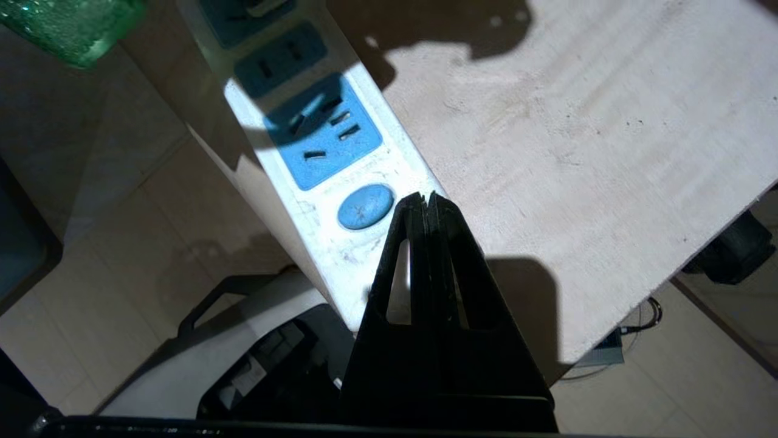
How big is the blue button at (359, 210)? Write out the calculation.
Actual span ~ 1.8 cm
Edge pixels: (341, 224), (389, 189)
Span in the image = sqrt((389 - 341)**2 + (224 - 189)**2) = 59 px
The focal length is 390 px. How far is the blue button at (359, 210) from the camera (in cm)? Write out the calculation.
Distance from the camera = focal length * actual span / span in the image = 390 * 1.8 / 59 = 11.9 cm
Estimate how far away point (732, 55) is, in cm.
12.0
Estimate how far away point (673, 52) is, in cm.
12.4
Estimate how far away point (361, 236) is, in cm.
12.1
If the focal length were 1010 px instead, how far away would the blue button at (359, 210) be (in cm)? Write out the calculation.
Distance from the camera = focal length * actual span / span in the image = 1010 * 1.8 / 59 = 30.8 cm
